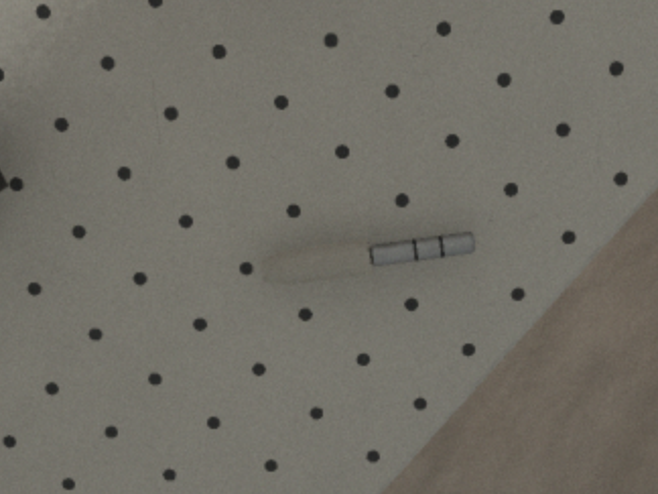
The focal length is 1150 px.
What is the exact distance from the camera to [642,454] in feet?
2.180

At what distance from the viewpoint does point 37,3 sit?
0.318m

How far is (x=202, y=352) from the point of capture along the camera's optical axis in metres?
0.341

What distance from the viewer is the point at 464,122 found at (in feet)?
1.062

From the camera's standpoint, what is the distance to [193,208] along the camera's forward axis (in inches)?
13.03

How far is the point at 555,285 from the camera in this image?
335 millimetres

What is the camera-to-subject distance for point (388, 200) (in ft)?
1.081

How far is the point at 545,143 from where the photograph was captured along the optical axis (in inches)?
12.78

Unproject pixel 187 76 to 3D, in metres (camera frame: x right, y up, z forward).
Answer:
(-0.039, 0.048, 0.322)

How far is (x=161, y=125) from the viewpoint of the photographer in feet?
1.067
